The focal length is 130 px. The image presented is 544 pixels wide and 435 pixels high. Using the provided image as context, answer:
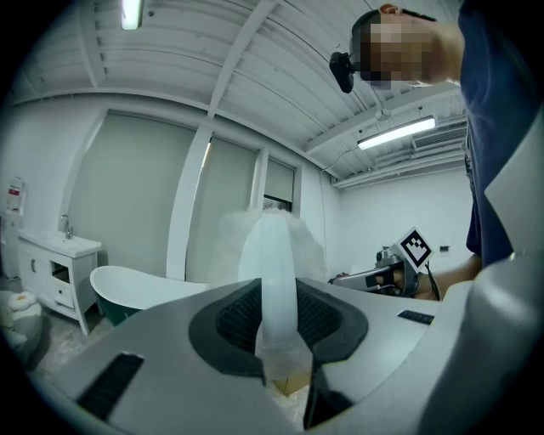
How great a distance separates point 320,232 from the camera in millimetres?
2463

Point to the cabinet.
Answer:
[51, 263]

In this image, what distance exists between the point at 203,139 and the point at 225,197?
82.7 cm

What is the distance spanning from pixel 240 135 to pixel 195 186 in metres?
0.978

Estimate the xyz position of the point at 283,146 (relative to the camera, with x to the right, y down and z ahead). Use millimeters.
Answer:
(180, -1253, 2087)

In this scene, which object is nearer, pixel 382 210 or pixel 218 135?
pixel 218 135

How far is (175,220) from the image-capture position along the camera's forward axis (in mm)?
1181

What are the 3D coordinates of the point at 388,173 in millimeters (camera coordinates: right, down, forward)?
(2266, -868, 1963)

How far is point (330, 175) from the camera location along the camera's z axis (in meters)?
2.922

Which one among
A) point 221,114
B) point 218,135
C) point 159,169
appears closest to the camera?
point 159,169

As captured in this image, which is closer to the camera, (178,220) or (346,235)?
(178,220)

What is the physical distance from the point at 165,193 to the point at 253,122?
1.473 meters

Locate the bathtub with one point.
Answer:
(144, 290)

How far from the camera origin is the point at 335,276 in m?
2.672

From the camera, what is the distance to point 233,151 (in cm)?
175.6

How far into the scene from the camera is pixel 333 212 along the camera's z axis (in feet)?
9.220

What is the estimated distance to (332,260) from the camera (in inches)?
104.23

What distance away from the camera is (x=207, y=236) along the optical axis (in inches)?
59.07

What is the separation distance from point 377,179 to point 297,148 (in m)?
1.984
